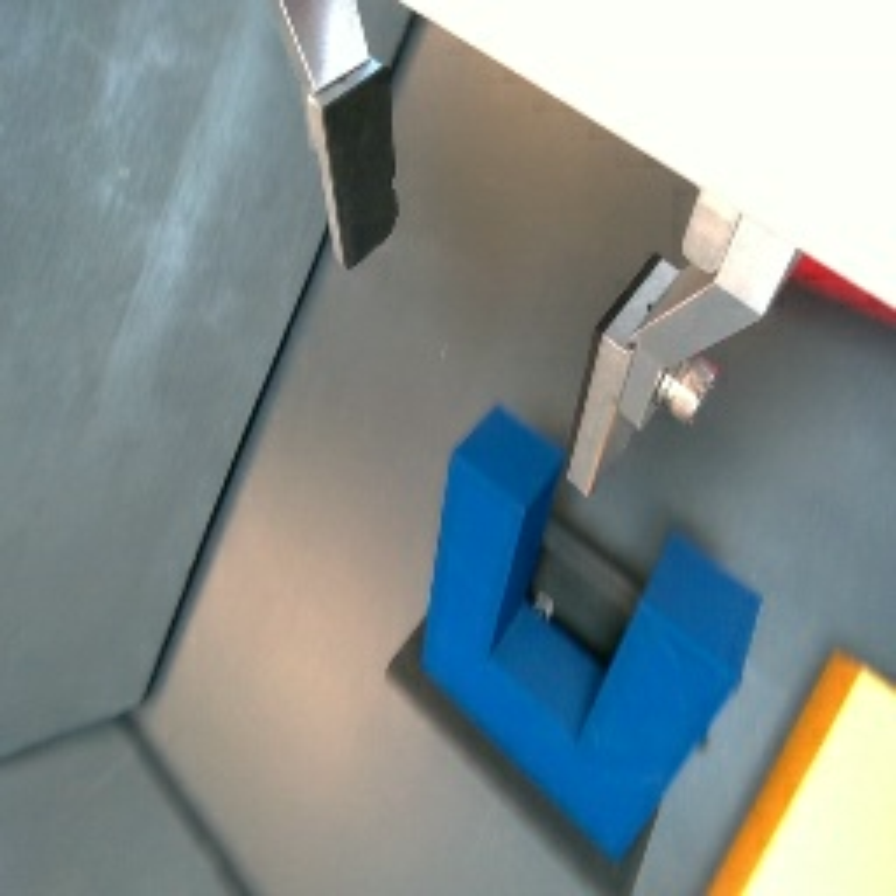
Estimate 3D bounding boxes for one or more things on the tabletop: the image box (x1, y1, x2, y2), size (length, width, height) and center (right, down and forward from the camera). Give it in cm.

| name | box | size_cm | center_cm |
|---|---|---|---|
| blue U-shaped block | [424, 410, 760, 858] | [9.8, 9.2, 9.3] | [4.5, 5.5, 21.4] |

